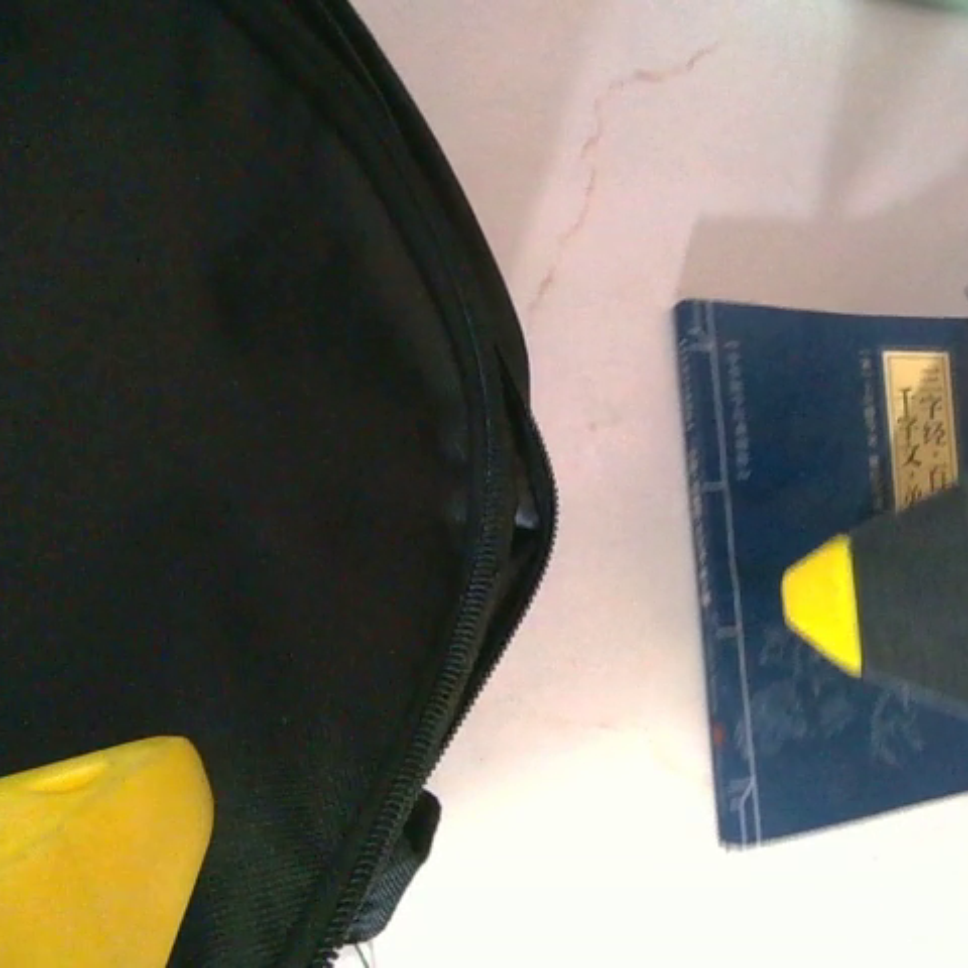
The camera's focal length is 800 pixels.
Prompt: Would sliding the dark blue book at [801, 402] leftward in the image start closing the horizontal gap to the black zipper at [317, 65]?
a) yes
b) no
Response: a) yes

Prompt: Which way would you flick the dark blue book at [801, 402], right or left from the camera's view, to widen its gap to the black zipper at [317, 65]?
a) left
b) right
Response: b) right

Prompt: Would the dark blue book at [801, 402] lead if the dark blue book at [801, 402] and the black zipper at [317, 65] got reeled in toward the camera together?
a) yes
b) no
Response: b) no

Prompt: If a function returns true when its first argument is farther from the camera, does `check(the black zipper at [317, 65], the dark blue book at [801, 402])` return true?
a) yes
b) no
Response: b) no

